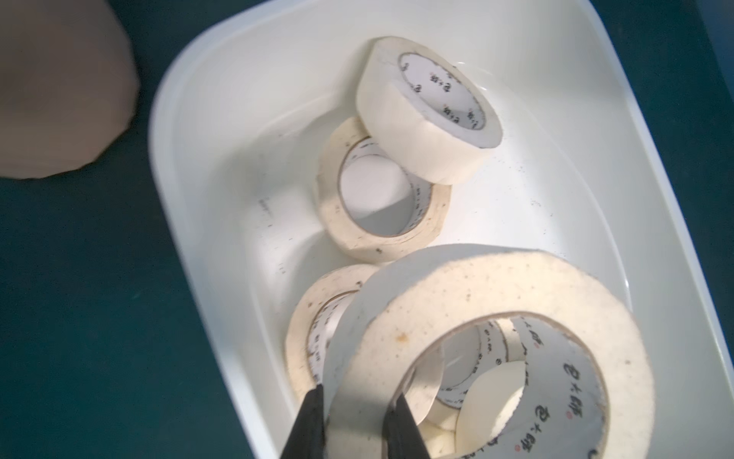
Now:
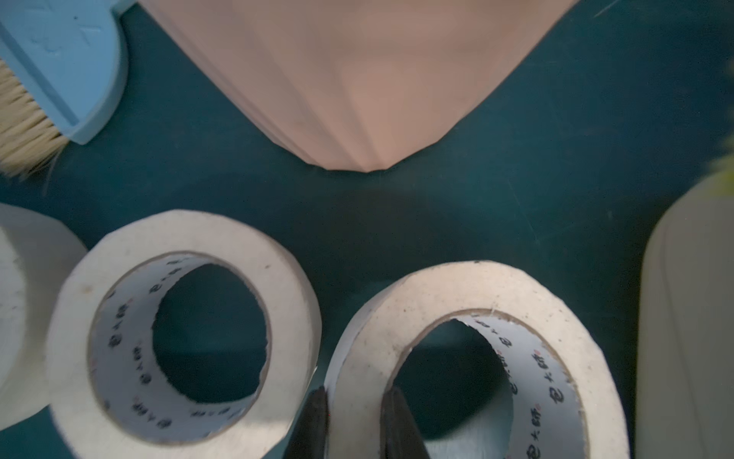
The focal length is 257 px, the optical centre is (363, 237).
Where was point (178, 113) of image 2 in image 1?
out of view
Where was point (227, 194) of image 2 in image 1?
out of view
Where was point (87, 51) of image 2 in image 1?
out of view
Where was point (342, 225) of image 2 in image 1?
[77, 209]
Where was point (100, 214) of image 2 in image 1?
out of view
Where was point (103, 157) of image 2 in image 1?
out of view
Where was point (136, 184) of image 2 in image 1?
out of view
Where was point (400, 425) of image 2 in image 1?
on the gripper
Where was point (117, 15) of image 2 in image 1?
out of view
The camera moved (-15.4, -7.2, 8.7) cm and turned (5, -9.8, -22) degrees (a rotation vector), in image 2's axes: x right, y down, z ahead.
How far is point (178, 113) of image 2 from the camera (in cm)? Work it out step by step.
Same point in image 1: out of view, so can't triangulate
Estimated depth: about 15.8 cm
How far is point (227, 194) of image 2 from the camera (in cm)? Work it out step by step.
Same point in image 1: out of view, so can't triangulate
Estimated depth: about 15.3 cm
